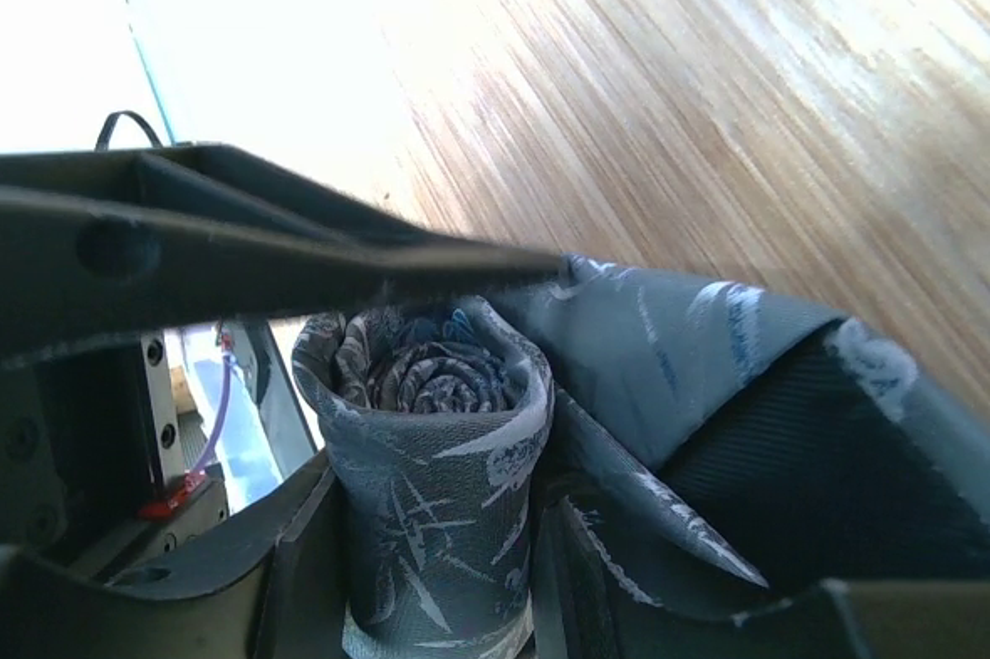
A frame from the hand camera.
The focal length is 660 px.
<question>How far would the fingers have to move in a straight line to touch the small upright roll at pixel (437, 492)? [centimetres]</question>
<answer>4.7</answer>
